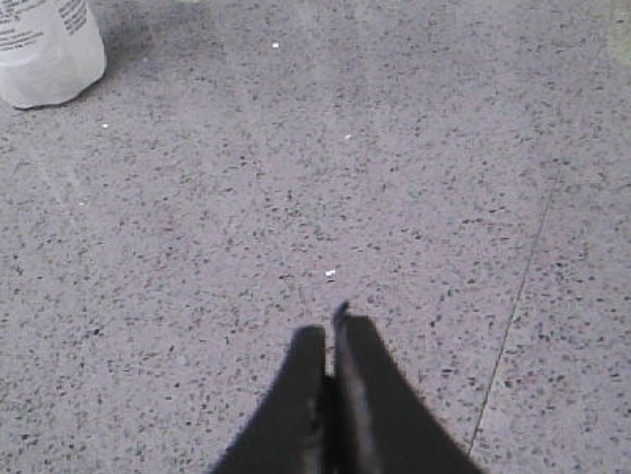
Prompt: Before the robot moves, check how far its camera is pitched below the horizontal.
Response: About 45°

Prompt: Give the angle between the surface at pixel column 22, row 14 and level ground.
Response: About 83°

